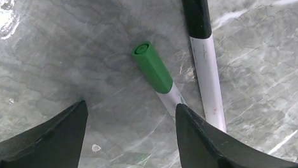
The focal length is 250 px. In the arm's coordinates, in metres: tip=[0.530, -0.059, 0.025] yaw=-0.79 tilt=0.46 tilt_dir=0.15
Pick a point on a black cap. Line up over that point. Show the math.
Black cap: pixel (196, 7)
Where the gripper would land: (127, 99)
Offset right in the image ≈ 0.033 m
Offset up in the image ≈ 0.059 m
Image right, in the arm's axes = (cos(yaw), sin(yaw)) = (cos(-0.79), sin(-0.79)) = (0.704, -0.710)
Image up, in the arm's axes = (-sin(yaw), cos(yaw)) = (0.710, 0.704)
Move = offset right · image right + offset up · image up = 0.033 · (0.704, -0.710) + 0.059 · (0.710, 0.704) = (0.065, 0.018) m
Target = tip + move = (0.530, -0.059) + (0.065, 0.018) = (0.595, -0.041) m
Length of the move = √(0.065² + 0.018²) = 0.067 m
Lined up before moving (within 0.02 m)? 0.067 ≥ 0.02, so no
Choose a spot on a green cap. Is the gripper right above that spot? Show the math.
Green cap: pixel (152, 67)
Where the gripper would land: (127, 99)
Offset right in the image ≈ 0.012 m
Offset up in the image ≈ 0.026 m
Image right, in the arm's axes = (cos(yaw), sin(yaw)) = (cos(-0.79), sin(-0.79)) = (0.704, -0.710)
Image up, in the arm's axes = (-sin(yaw), cos(yaw)) = (0.710, 0.704)
Move = offset right · image right + offset up · image up = 0.012 · (0.704, -0.710) + 0.026 · (0.710, 0.704) = (0.027, 0.010) m
Target = tip + move = (0.530, -0.059) + (0.027, 0.010) = (0.557, -0.049) m
Length of the move = √(0.027² + 0.010²) = 0.029 m
Lined up (within 0.02 m)? 0.029 ≥ 0.02, so no
